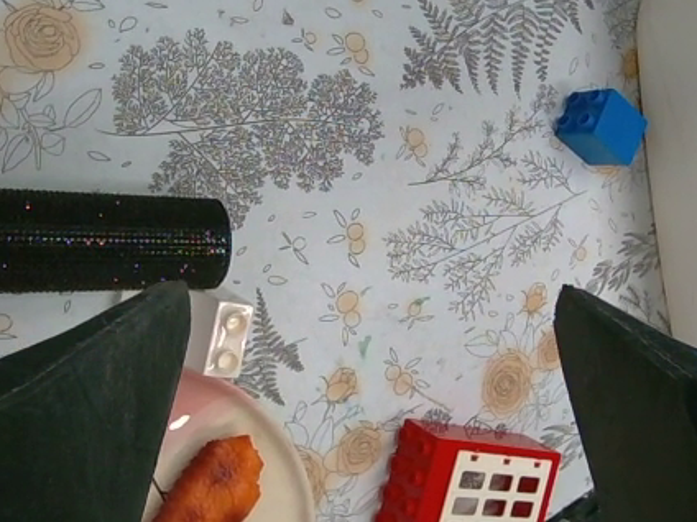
**Suppose the red block at (466, 494) is pushed on its left side, camera view. Does it slide toward the blue block at (600, 125)?**
Yes

**Suppose I flip the picture like a mirror. Where does the red block at (466, 494) land relative to the blue block at (600, 125): left or right?**
Right

